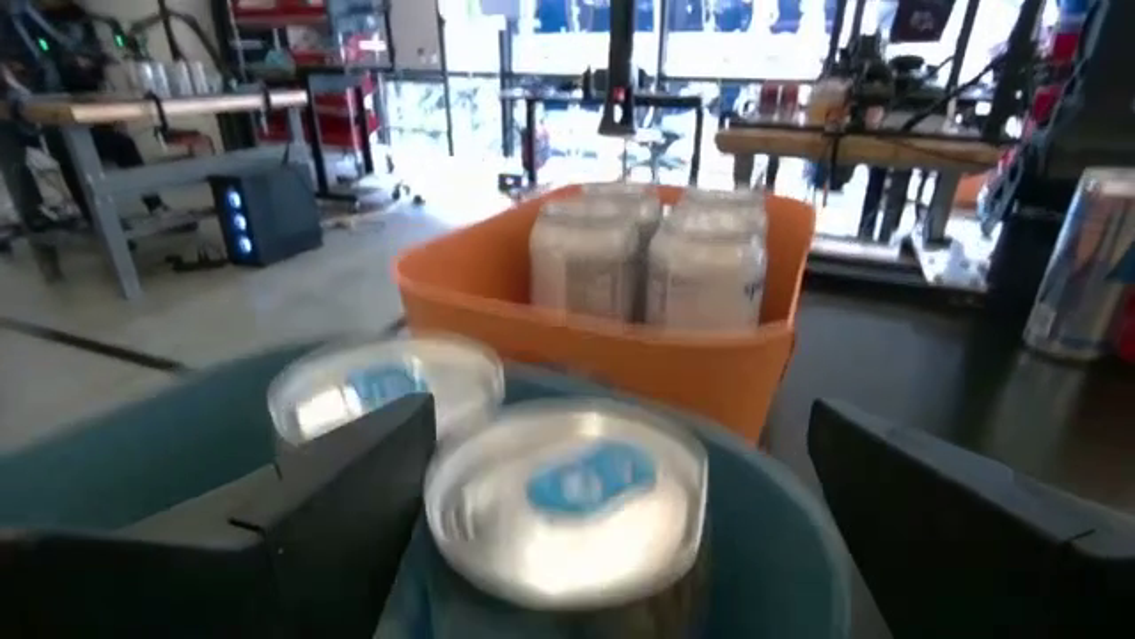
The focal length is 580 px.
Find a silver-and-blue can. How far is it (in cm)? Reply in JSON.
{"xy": [1070, 329], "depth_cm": 43.7}
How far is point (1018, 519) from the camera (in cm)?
6.3
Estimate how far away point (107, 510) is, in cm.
16.5
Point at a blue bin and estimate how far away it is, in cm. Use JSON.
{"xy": [777, 565], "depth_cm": 12.7}
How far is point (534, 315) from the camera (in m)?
0.220
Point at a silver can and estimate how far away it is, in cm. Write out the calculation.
Position in the image: (586, 233)
Opposite edges: (531, 253), (632, 261)
Apparent size = √((632 - 531)² + (261 - 253)²) = 101 px
Actual size ≈ 5.8 cm
Depth = focal length · actual size / apparent size = 580 · 5.8 / 101 = 33.3 cm
